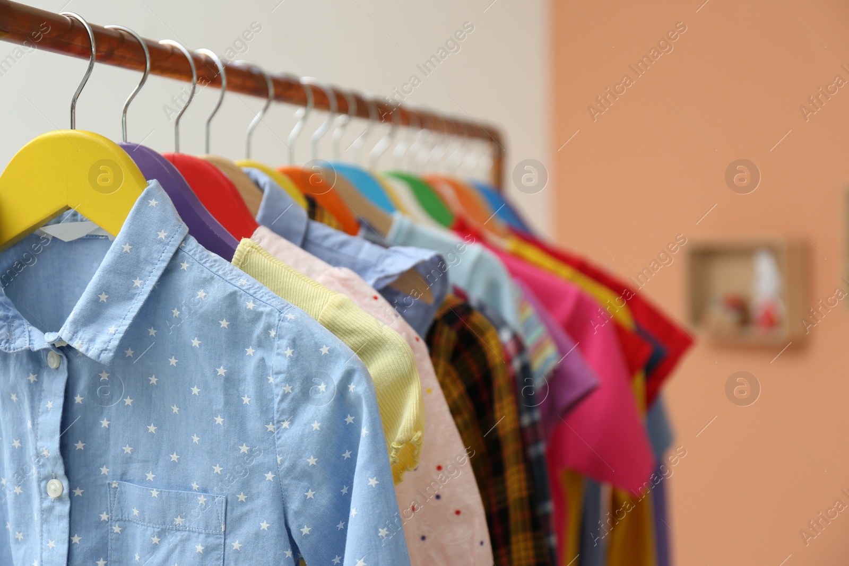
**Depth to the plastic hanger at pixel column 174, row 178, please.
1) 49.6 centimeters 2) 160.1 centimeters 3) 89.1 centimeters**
3

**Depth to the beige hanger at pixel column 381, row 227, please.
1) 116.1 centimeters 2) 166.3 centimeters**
1

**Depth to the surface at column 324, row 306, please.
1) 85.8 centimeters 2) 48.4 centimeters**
1

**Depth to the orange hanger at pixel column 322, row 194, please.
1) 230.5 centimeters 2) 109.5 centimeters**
2

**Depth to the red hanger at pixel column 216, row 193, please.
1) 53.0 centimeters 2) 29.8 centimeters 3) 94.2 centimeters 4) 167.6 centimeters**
3

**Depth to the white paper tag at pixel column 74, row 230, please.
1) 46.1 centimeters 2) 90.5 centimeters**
2

